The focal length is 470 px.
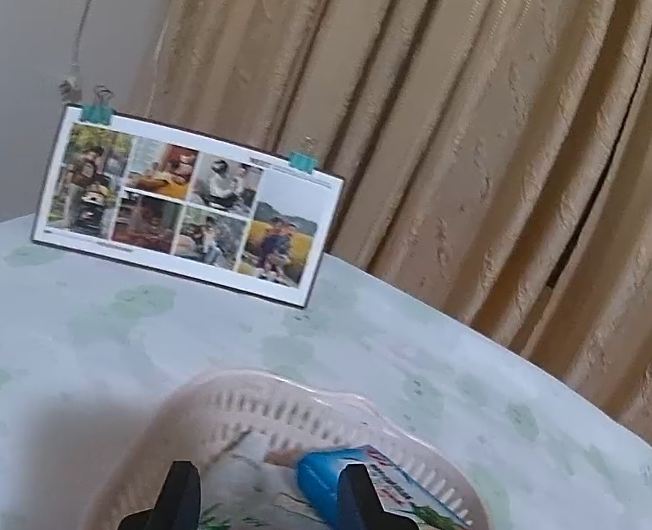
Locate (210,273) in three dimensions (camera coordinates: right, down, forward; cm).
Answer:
(-11.3, 0.7, 45.2)

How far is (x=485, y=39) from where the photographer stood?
79.5cm

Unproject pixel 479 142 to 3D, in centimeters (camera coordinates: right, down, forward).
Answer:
(32.4, -26.6, 93.3)

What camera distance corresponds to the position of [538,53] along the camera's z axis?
856mm

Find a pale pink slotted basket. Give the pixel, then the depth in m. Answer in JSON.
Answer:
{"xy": [264, 405], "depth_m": 0.228}

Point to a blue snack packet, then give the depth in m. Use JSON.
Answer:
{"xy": [325, 477], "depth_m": 0.172}

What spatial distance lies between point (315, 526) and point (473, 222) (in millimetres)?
894

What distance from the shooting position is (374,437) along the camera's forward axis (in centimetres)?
23.2

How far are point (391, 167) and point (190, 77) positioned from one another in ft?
1.758

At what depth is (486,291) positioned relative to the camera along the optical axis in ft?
2.979

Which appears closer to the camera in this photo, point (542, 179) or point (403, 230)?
point (542, 179)

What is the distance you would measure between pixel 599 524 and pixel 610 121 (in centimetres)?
73.9

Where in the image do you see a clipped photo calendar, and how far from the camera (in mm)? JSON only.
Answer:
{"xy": [181, 204], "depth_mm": 436}

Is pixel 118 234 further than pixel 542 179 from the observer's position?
No

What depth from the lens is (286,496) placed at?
0.578 feet

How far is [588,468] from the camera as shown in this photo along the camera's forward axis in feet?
1.401

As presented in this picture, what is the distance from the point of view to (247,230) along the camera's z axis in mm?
458

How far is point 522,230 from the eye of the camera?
902 mm

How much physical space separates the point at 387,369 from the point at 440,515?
0.273 meters

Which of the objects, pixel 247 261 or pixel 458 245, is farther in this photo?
pixel 458 245
